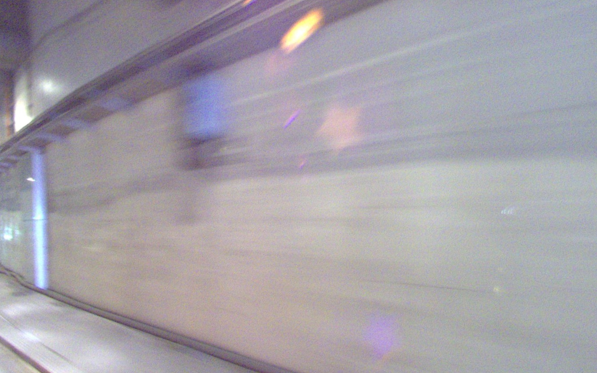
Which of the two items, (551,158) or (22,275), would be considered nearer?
(551,158)

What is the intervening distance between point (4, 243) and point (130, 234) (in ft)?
31.2

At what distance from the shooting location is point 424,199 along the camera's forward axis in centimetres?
283

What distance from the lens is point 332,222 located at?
133 inches

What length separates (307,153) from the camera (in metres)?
3.57

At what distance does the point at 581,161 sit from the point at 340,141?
63.1 inches

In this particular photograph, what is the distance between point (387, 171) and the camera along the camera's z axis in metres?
3.07

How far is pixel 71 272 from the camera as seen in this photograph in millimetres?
7466

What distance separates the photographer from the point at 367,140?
3170mm

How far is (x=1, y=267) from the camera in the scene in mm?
13734

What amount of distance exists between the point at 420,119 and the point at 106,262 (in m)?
5.24

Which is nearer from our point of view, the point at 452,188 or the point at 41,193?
the point at 452,188

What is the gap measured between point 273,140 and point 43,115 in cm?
723

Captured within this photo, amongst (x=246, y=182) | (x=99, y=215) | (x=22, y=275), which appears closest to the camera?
(x=246, y=182)

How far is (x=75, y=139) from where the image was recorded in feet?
24.6

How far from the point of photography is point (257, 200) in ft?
13.1

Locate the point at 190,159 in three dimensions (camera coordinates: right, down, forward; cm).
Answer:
(-117, -28, 476)

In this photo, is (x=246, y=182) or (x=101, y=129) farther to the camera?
(x=101, y=129)

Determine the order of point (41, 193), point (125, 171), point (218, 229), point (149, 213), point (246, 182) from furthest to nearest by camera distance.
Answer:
point (41, 193)
point (125, 171)
point (149, 213)
point (218, 229)
point (246, 182)

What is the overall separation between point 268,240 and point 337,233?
30.8 inches

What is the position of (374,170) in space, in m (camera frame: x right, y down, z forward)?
(0.55, -0.11, 3.12)

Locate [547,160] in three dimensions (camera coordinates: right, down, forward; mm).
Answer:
(1363, -139, 2354)

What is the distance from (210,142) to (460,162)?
265 cm
